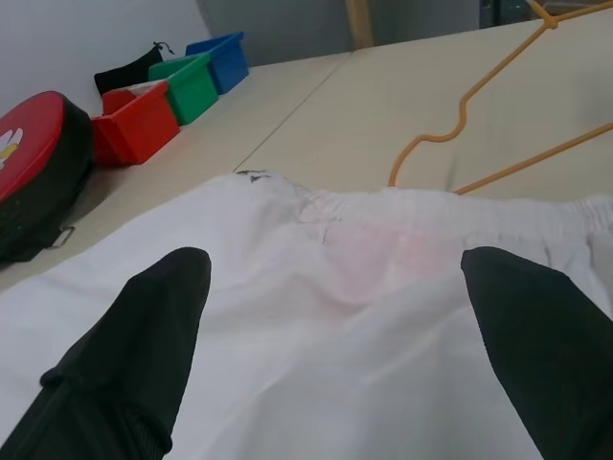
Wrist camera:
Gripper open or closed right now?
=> The gripper is open, with a wide gap between its two dark fingers.
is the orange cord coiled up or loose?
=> loose, with a knot in it
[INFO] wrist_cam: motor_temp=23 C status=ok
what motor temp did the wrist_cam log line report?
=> 23 C
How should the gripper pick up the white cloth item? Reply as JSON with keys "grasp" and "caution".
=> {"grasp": "pinch a fold of the gathered edge between the fingers", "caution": "lift slowly and keep clear of the orange cord so it doesn't snag"}
Tell me the distance from the viewpoint to the point at (x=240, y=245). Use cm. No need to be exact.
=> 28 cm
